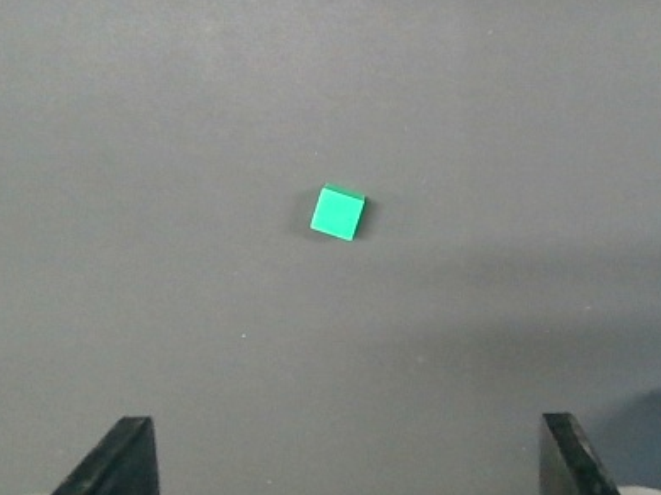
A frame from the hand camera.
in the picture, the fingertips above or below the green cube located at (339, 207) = below
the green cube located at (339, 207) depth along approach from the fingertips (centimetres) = 39.8
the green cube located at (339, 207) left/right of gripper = left
